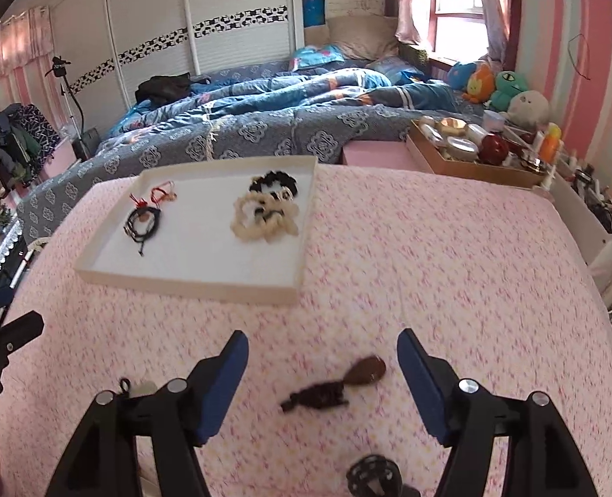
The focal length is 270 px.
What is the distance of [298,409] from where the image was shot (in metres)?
0.190

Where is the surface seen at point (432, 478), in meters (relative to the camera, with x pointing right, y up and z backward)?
(0.095, -0.178, -0.134)

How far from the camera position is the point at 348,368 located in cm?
21.2

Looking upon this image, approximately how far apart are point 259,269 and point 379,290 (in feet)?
0.427

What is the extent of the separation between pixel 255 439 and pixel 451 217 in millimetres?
349

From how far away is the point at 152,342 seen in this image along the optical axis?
237 mm

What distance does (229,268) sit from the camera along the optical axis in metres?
0.297

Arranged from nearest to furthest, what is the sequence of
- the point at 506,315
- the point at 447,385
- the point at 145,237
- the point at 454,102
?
the point at 447,385 < the point at 506,315 < the point at 145,237 < the point at 454,102

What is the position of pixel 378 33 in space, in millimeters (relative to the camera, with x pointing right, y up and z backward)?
(576, 1844, -1693)

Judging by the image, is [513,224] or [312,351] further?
[513,224]

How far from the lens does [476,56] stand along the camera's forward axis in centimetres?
107.8

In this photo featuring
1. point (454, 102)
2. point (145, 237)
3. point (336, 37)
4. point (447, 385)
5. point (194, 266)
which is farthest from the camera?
point (336, 37)

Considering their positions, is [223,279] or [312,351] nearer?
[312,351]

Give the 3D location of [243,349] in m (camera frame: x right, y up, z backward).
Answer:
(-0.027, -0.042, -0.106)

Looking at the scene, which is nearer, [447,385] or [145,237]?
[447,385]

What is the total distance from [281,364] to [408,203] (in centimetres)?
26.8

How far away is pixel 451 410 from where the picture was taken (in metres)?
0.059

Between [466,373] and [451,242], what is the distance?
6.57 inches

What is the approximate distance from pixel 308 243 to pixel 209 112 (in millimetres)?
1295

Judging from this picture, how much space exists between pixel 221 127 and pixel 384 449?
81.2cm

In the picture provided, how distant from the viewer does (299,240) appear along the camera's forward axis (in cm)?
31.7

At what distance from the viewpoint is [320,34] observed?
192.9 cm

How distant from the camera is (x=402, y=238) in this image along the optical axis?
31.1 cm
